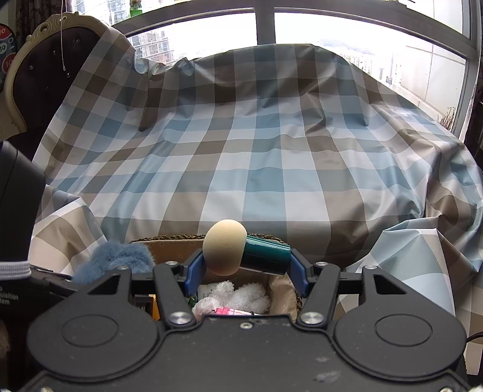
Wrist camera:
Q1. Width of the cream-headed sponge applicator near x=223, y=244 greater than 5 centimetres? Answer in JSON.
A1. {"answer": false}

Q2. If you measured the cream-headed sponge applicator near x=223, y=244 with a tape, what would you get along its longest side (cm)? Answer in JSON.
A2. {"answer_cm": 3.6}

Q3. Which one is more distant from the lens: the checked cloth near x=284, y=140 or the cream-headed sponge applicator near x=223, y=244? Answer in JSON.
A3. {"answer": "checked cloth"}

